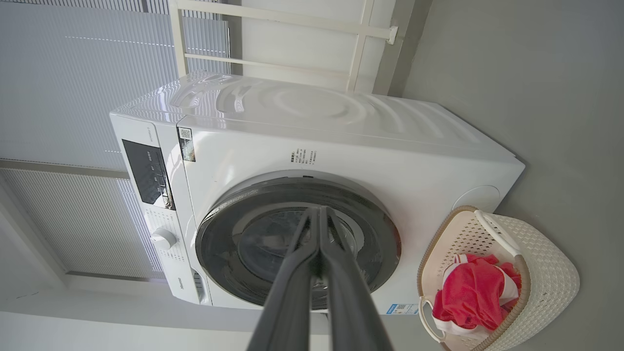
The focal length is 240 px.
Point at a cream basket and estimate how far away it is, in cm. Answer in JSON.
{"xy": [477, 233], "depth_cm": 54.4}
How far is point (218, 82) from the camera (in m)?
0.704
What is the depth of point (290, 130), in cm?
47.0
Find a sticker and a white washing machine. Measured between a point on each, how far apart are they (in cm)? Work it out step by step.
Sticker: pixel (302, 156), depth ~ 46.6 cm
White washing machine: pixel (247, 149), depth ~ 45.8 cm
Gap in the image plane ~ 10.5 cm
Depth gap = 46.6 - 45.8 = 0.8 cm
Distance = sqrt(gap in the image plane**2 + depth gap**2) = sqrt(10.5**2 + 0.8**2) = 10.5 cm
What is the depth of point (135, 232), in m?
1.938
